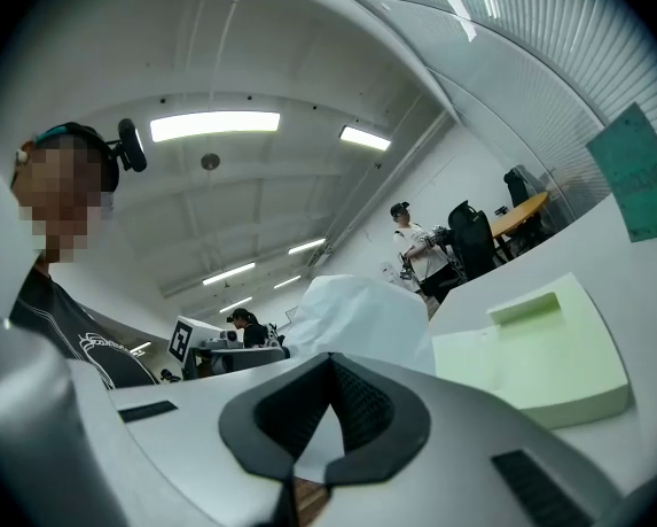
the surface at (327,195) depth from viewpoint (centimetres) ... 497
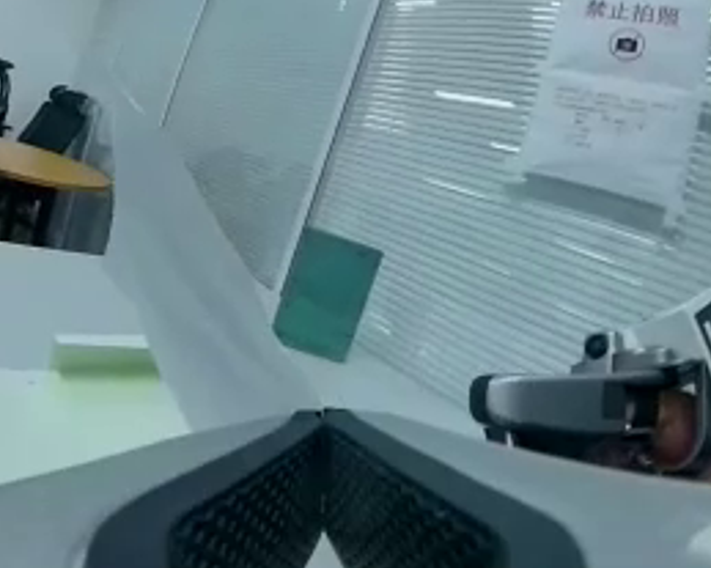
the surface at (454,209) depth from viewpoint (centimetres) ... 92
